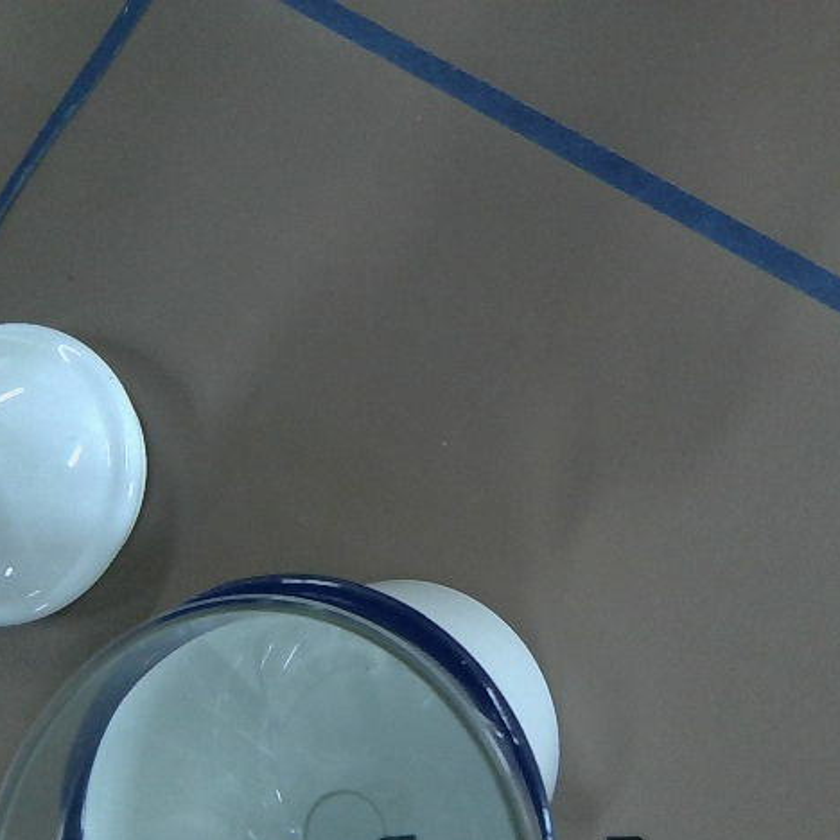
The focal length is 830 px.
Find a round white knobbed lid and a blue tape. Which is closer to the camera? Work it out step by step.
Round white knobbed lid: at (11, 444), depth ≈ 28.1 cm
Blue tape: at (119, 36), depth ≈ 32.2 cm
Depths: 28.1 < 32.2
Closer to the camera: round white knobbed lid
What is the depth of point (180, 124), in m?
0.31
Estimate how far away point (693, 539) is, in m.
0.26
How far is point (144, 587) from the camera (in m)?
0.29
